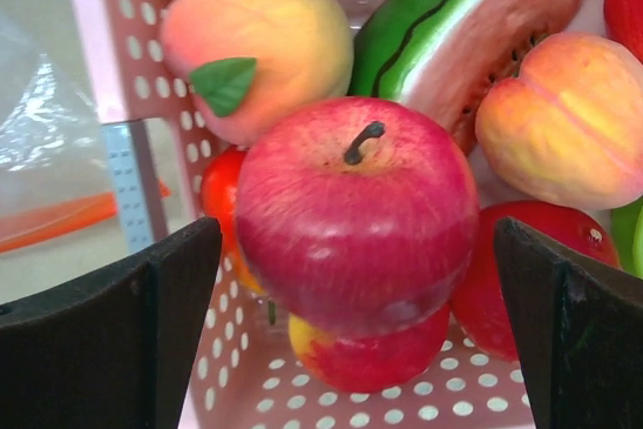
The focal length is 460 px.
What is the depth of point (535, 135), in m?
0.177
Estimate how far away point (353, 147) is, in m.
0.135
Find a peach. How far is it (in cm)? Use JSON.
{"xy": [569, 131], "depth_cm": 17.2}
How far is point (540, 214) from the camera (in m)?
0.194
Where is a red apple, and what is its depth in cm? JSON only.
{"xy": [356, 214], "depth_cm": 12.5}
